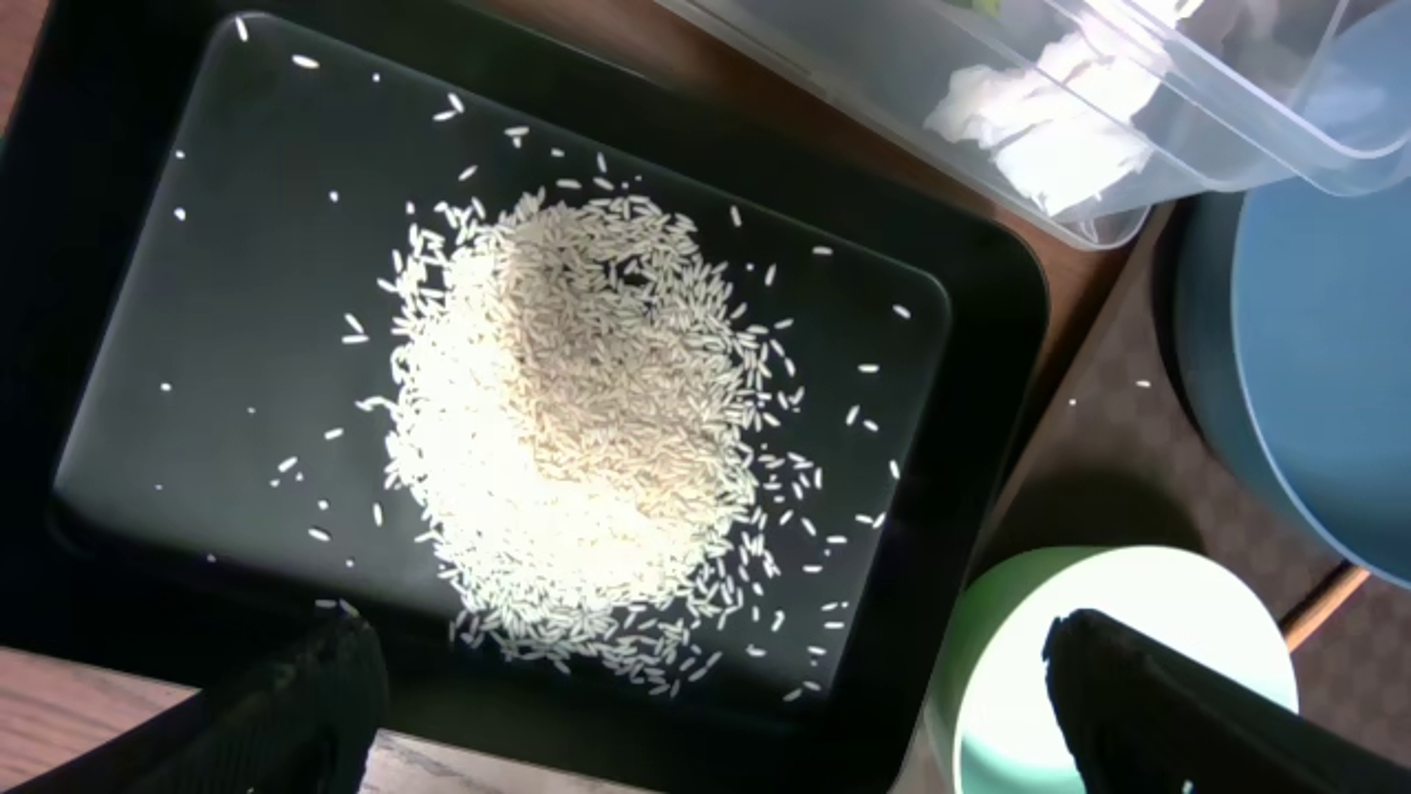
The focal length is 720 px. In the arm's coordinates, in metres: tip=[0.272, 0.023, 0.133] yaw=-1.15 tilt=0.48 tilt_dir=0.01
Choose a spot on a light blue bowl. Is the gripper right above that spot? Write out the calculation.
Light blue bowl: pixel (1295, 254)
Spot straight below the gripper: (620, 494)
Gap right in the image ≈ 0.259 m
Gap up in the image ≈ 0.088 m
Image right, in the arm's axes = (cos(yaw), sin(yaw)) = (cos(-1.15), sin(-1.15)) = (0.408, -0.913)
Image up, in the arm's axes = (-sin(yaw), cos(yaw)) = (0.913, 0.408)
Move = gap right * image right + gap up * image up = 0.259 * (0.408, -0.913) + 0.088 * (0.913, 0.408) = (0.186, -0.201) m
Target = tip + move = (0.272, 0.023) + (0.186, -0.201) = (0.458, -0.178) m
Length of the move = sqrt(0.186^2 + (-0.201)^2) = 0.274 m
Lined up (within 0.02 m)? 0.274 >= 0.02, so no
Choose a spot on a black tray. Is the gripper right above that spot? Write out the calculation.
Black tray: pixel (144, 614)
Spot straight below the gripper: (620, 494)
Gap right in the image ≈ -0.134 m
Gap up in the image ≈ -0.030 m
Image right, in the arm's axes = (cos(yaw), sin(yaw)) = (cos(-1.15), sin(-1.15)) = (0.408, -0.913)
Image up, in the arm's axes = (-sin(yaw), cos(yaw)) = (0.913, 0.408)
Move = gap right * image right + gap up * image up = -0.134 * (0.408, -0.913) + (-0.030) * (0.913, 0.408) = (-0.082, 0.110) m
Target = tip + move = (0.272, 0.023) + (-0.082, 0.110) = (0.190, 0.133) m
Length of the move = sqrt((-0.082)^2 + 0.110^2) = 0.137 m
Lined up (within 0.02 m)? 0.137 >= 0.02, so no
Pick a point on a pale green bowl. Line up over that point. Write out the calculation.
Pale green bowl: pixel (1154, 585)
Spot straight below the gripper: (620, 494)
Gap right in the image ≈ 0.175 m
Gap up in the image ≈ -0.030 m
Image right, in the arm's axes = (cos(yaw), sin(yaw)) = (cos(-1.15), sin(-1.15)) = (0.408, -0.913)
Image up, in the arm's axes = (-sin(yaw), cos(yaw)) = (0.913, 0.408)
Move = gap right * image right + gap up * image up = 0.175 * (0.408, -0.913) + (-0.030) * (0.913, 0.408) = (0.044, -0.172) m
Target = tip + move = (0.272, 0.023) + (0.044, -0.172) = (0.316, -0.149) m
Length of the move = sqrt(0.044^2 + (-0.172)^2) = 0.178 m
Lined up already (within 0.02 m)? 0.178 >= 0.02, so no
